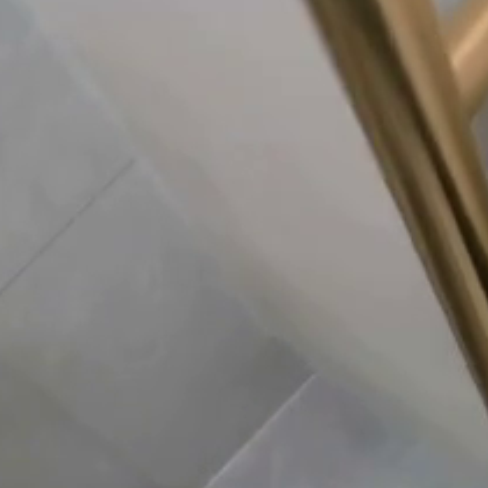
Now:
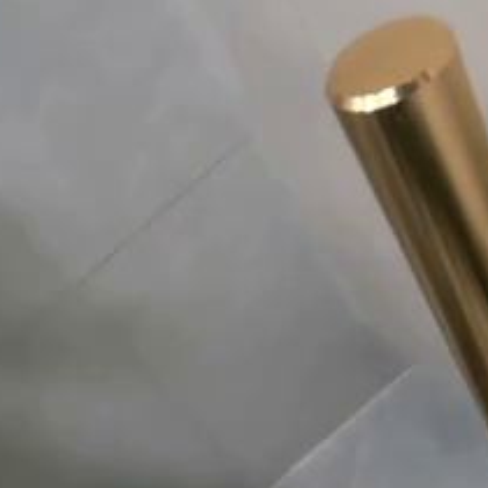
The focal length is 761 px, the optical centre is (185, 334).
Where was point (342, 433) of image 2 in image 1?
[258, 442]
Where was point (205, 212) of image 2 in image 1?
[94, 241]
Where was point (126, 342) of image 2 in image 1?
[26, 376]
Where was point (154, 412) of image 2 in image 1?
[64, 442]
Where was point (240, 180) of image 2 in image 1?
[127, 206]
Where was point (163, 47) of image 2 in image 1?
[33, 80]
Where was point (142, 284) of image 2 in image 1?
[37, 317]
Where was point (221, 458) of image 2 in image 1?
[138, 480]
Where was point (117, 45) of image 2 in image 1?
out of view
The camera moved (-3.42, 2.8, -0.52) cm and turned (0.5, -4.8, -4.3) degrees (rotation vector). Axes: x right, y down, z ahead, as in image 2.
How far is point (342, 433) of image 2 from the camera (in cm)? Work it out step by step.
Same point in image 1: (258, 442)
Lens distortion: small
Without the rotation = (258, 442) rotated by (-0.5, 4.8, 4.3) degrees = (314, 458)
Disparity in x = 314 - 342 = -28 px
Pixels from centre = 314 - 185 = 129 px
Depth = (focal length * move right - pixels from centre * move ahead) / disparity = (761 * (-3.42) - 129 * (-0.52)) / (-28) = (-2602.62 - (-67.08)) / (-28) = -2535.54 / (-28) = 90.6 cm
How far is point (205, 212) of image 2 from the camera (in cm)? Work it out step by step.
Same point in image 1: (94, 241)
Lens distortion: small
Without the rotation = (94, 241) rotated by (-0.5, 4.8, 4.3) degrees = (165, 244)
Disparity in x = 165 - 205 = -40 px
Pixels from centre = 165 - 185 = -20 px
Depth = (focal length * move right - pixels from centre * move ahead) / disparity = (761 * (-3.42) - (-20) * (-0.52)) / (-40) = (-2602.62 - 10.4) / (-40) = -2613.02 / (-40) = 65.3 cm
